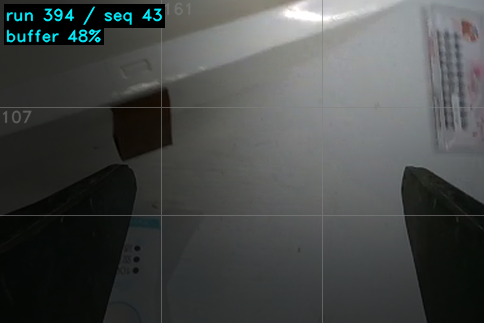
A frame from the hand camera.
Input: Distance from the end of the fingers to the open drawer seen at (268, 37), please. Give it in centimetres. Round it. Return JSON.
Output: {"estimate_cm": 5}
